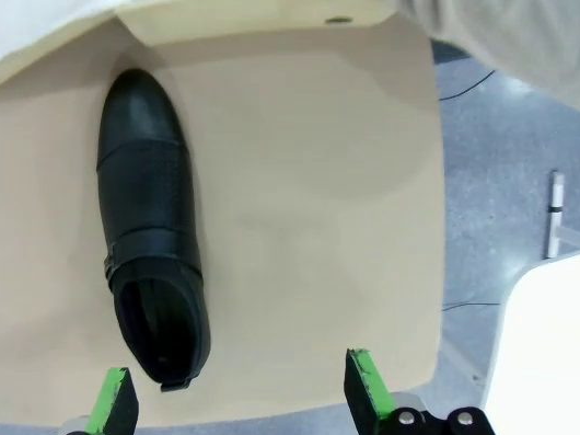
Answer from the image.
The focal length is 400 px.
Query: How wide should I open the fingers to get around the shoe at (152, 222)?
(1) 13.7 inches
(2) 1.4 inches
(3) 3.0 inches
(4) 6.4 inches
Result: (3) 3.0 inches
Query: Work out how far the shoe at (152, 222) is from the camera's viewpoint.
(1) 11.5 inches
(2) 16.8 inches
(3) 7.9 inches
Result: (1) 11.5 inches
